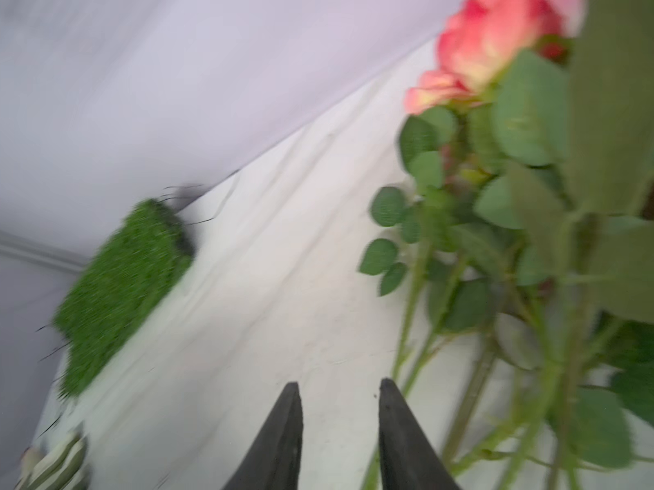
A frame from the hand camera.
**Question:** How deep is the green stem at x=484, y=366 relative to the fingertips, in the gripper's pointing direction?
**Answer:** 0.070 meters.

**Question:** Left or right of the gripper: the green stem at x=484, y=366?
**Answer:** Right.

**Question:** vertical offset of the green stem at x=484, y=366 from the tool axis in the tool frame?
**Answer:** Down: 0.067 meters.

